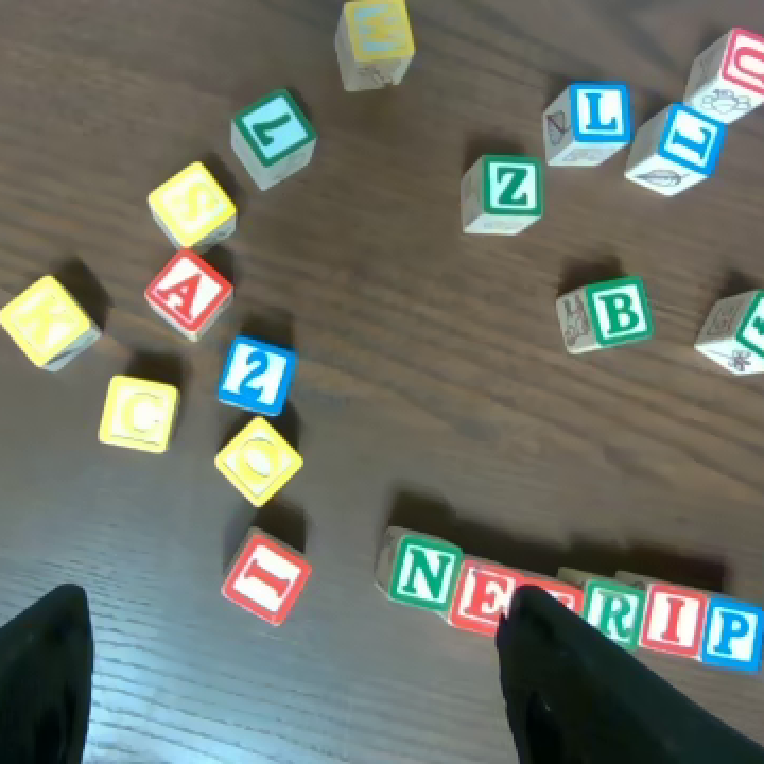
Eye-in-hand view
Operator: Which way should I push the yellowish cube located at (54,330) to get it closer to the yellow-faced block located at (259,463): left or right, from the camera's view?
Robot: right
Operator: Cutting the photo along a vertical line between the yellow-faced block located at (259,463) and the yellowish cube located at (54,330), which half, left or right, would the yellow-faced block located at (259,463) end up in?
Robot: right
Operator: Sorting the yellow-faced block located at (259,463) and the red-framed cube located at (189,293) by pixel row counted from the top, smallest first, which ends up first in the list: the red-framed cube located at (189,293) or the yellow-faced block located at (259,463)?
Robot: the red-framed cube
Operator: If you slide a card upward over the picture from the bottom, which of the yellow-faced block located at (259,463) or the red-framed cube located at (189,293) disappears later?
Robot: the red-framed cube
Operator: If the robot kept only the left half of the image, would the red-framed cube located at (189,293) still be visible?
Robot: yes
